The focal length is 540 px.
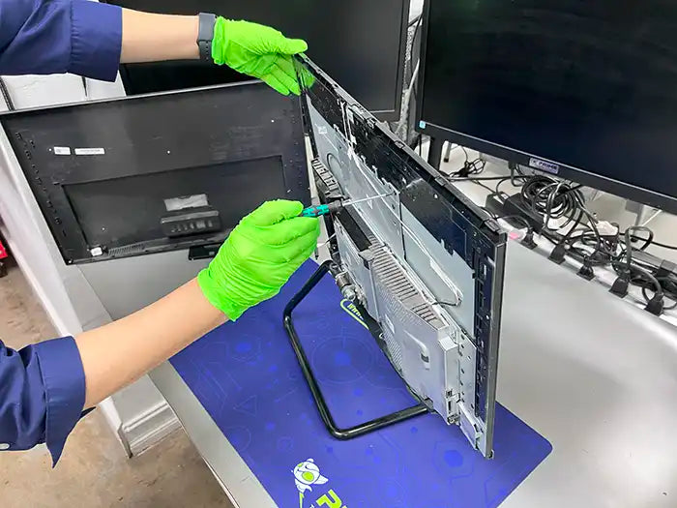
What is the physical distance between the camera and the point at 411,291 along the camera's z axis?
640 millimetres

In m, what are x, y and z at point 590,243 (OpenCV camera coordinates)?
(0.50, -0.02, 1.07)

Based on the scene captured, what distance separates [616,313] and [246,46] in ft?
2.57

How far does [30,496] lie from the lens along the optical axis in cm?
150

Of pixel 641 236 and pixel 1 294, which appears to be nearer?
pixel 641 236

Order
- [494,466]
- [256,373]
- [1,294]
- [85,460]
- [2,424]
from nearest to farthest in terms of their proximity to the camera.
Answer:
[2,424] → [494,466] → [256,373] → [85,460] → [1,294]

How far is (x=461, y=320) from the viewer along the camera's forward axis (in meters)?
0.57

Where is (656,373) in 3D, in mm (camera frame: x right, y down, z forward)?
(519, 196, 882)

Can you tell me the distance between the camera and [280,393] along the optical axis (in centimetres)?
91

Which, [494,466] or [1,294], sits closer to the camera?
[494,466]

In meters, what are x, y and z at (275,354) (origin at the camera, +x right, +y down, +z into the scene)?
(-0.11, 0.18, 0.98)

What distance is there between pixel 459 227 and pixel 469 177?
0.82 m

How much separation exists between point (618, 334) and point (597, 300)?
0.08 meters

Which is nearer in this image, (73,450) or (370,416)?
(370,416)

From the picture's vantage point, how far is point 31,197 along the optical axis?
1012 millimetres

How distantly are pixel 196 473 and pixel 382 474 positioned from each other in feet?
3.11

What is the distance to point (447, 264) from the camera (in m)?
0.55

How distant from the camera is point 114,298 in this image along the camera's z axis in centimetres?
110

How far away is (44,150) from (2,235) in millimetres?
1587

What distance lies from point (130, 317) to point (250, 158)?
348 mm

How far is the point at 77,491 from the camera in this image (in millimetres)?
1514

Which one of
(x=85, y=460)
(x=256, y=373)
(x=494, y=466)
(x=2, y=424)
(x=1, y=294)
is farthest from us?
(x=1, y=294)

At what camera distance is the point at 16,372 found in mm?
629
